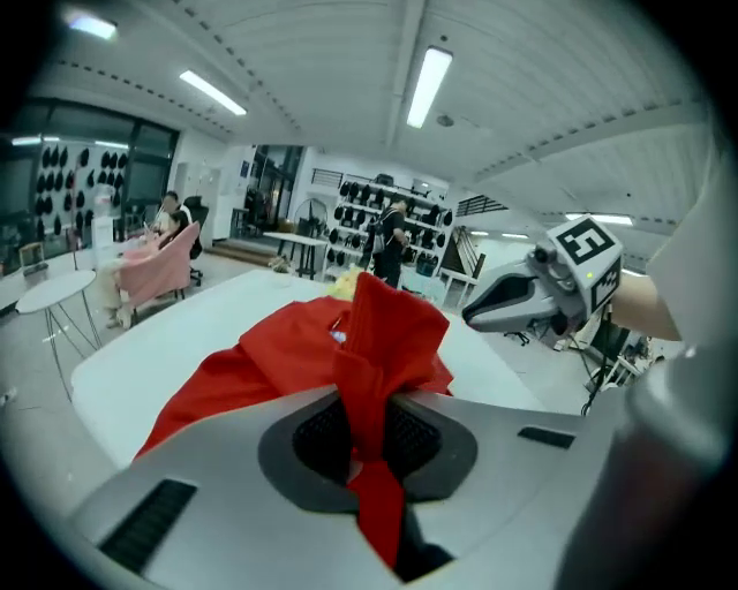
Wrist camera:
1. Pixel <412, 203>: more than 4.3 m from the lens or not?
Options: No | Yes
No
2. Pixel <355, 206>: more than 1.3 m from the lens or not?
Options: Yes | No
Yes
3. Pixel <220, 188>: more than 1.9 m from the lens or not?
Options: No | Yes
Yes
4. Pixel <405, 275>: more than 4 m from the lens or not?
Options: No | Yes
No
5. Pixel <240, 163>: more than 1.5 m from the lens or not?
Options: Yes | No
Yes
